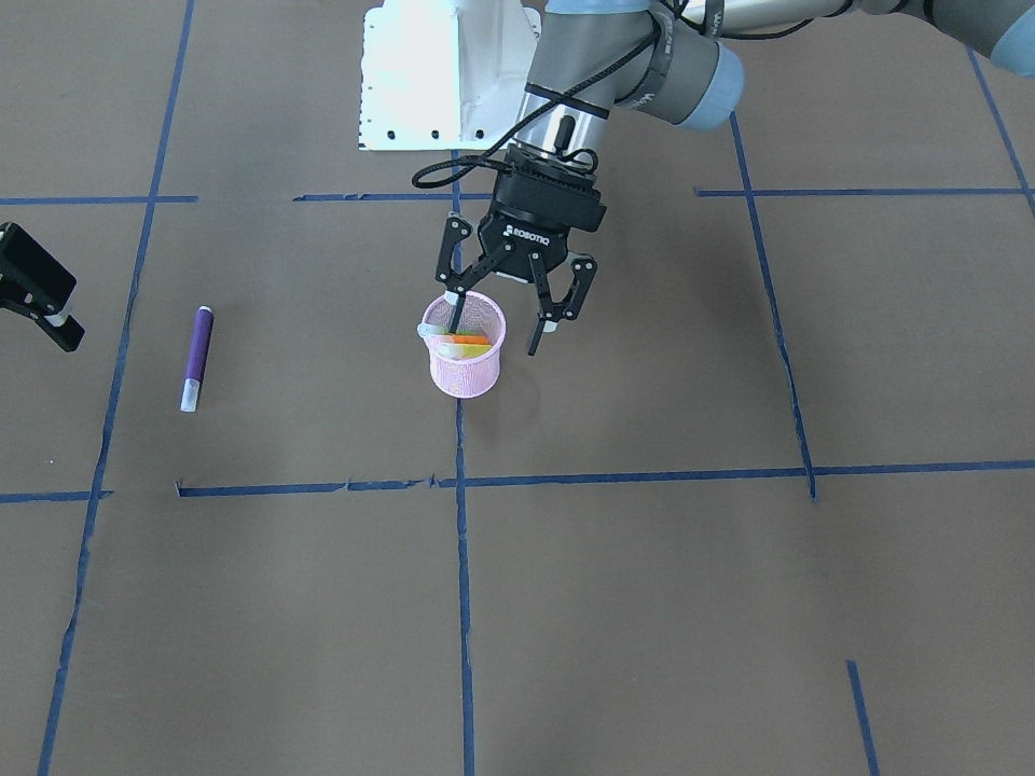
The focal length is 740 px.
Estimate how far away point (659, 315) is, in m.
0.934
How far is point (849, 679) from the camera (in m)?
0.764
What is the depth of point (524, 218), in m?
0.628
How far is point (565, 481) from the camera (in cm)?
84.0
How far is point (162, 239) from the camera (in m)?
0.951
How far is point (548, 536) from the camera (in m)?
0.814
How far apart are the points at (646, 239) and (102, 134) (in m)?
0.750
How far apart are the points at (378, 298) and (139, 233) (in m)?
0.327
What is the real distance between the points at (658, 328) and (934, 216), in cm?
43.7
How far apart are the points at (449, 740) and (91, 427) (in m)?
0.526
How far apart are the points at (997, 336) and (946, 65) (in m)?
0.471
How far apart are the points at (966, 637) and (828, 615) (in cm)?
14.6
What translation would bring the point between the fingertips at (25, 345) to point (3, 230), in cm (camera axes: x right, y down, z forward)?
4.5, -6.8, -8.9
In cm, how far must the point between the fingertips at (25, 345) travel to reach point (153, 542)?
29.9
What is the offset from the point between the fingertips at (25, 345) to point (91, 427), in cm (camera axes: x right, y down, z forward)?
-10.7, 7.5, 27.8
